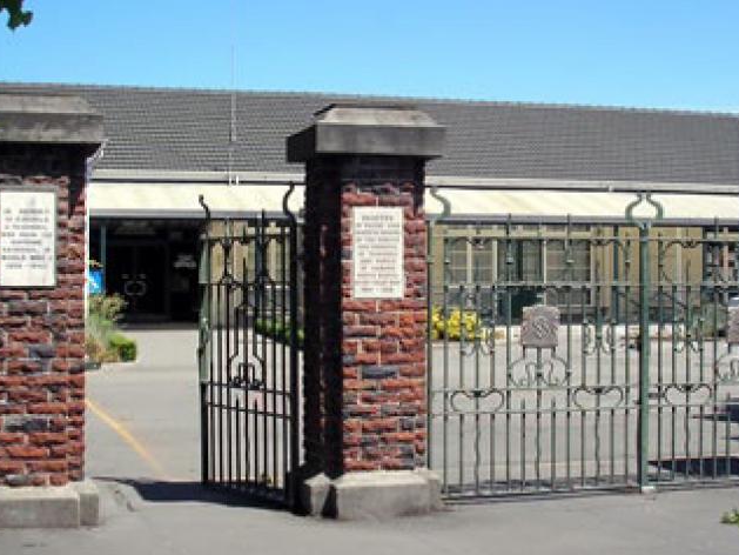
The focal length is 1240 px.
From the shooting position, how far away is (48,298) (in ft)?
26.7

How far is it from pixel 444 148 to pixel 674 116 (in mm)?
38855

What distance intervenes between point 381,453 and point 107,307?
17.0 meters

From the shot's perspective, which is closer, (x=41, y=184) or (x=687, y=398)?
(x=41, y=184)

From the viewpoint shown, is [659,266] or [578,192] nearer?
[659,266]

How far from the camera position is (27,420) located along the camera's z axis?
811cm

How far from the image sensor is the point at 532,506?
916cm

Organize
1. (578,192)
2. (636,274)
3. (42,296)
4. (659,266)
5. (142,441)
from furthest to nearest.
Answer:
(578,192) > (636,274) > (142,441) > (659,266) > (42,296)

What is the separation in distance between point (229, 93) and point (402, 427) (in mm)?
34405

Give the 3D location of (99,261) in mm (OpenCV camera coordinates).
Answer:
(-7375, -433, 33880)

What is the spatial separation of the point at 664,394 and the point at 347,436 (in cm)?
292

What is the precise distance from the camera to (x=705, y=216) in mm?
35103

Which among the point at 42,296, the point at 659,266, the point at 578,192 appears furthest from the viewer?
the point at 578,192

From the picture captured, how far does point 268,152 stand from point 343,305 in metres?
30.5

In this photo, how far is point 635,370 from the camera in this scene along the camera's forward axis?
23112mm

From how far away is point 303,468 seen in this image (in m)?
8.92

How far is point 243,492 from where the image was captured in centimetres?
948

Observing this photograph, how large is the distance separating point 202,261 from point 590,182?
30454mm

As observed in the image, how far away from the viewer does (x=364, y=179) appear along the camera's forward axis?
857 centimetres

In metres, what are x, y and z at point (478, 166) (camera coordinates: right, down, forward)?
(3.50, -3.56, 39.66)

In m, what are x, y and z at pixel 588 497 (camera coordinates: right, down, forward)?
(1.67, 1.68, 9.45)

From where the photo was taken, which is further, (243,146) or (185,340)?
(243,146)

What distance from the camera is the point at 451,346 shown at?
77.7ft
